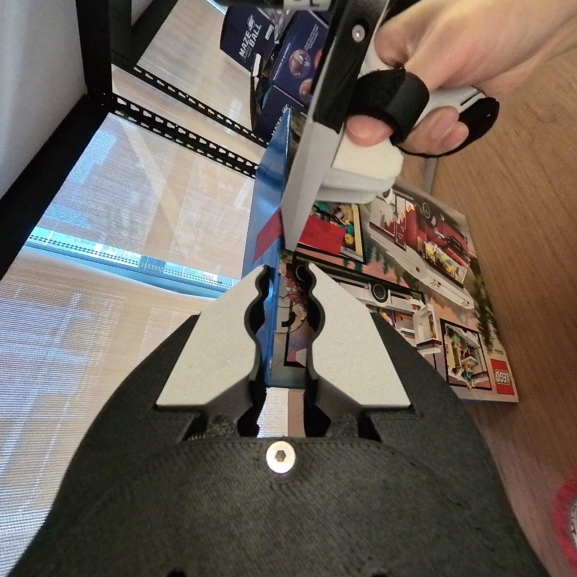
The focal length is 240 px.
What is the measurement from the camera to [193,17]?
1.028 metres

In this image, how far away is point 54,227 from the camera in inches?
18.44

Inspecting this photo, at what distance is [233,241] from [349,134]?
586 millimetres

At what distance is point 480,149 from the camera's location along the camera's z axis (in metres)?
0.318

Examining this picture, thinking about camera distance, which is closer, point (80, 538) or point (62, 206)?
point (80, 538)

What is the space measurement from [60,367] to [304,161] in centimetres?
50.6

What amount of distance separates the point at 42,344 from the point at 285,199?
0.495 metres

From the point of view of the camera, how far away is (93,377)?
1.350ft

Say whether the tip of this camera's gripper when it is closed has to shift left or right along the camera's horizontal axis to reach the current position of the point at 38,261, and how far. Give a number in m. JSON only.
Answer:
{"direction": "left", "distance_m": 0.448}

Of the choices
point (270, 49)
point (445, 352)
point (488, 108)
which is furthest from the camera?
point (270, 49)

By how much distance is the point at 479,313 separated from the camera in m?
0.241

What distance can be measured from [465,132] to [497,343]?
199 millimetres

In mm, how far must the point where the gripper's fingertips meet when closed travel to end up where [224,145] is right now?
831

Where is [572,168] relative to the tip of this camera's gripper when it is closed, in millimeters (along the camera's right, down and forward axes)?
(277, -103, 84)

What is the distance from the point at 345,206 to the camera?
194 millimetres

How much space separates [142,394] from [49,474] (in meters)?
0.472

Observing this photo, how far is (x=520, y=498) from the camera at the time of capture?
0.214m

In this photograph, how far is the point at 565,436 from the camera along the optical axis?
20.1cm

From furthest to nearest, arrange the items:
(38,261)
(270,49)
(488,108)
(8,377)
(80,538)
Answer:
(270,49), (38,261), (8,377), (488,108), (80,538)

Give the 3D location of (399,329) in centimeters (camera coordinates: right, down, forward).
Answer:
(8.2, 3.0, 17.9)

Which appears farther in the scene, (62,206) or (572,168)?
(62,206)

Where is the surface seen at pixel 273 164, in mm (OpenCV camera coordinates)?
(-13, -102, 199)

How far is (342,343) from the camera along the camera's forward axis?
0.268 ft

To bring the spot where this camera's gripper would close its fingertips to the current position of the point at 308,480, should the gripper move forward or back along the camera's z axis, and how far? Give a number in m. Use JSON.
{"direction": "back", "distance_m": 0.106}

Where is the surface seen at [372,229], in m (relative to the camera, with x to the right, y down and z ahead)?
(0.070, -0.049, 0.201)

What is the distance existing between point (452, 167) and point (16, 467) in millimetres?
738

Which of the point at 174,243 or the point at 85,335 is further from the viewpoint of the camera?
the point at 174,243
